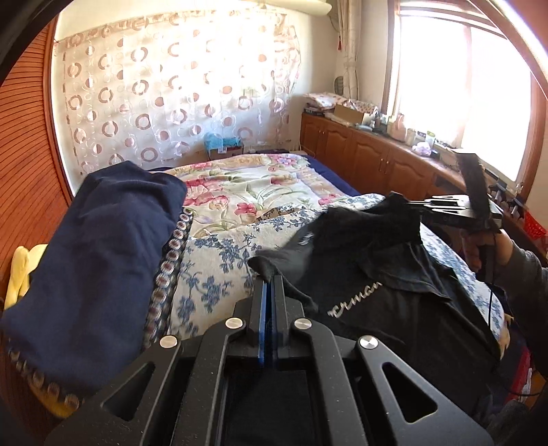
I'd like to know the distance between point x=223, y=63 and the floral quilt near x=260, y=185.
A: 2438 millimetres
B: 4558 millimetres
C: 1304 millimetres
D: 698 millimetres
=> C: 1304 millimetres
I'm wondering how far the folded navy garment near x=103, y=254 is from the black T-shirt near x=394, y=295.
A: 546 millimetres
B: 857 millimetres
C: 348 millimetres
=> C: 348 millimetres
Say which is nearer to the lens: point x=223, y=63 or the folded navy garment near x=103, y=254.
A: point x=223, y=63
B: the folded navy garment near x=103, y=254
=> B: the folded navy garment near x=103, y=254
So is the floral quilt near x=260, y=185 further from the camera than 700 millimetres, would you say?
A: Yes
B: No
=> A: Yes
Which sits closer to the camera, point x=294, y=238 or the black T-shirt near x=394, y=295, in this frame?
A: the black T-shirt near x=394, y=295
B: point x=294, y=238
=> A: the black T-shirt near x=394, y=295
